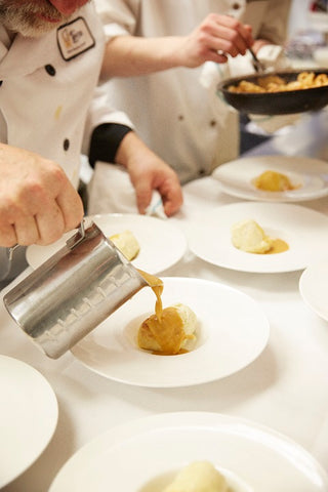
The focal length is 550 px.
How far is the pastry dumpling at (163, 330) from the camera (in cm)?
101.2
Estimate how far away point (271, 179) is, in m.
1.744
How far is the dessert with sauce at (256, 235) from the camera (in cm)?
137.9
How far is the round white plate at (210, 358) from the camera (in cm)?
99.5
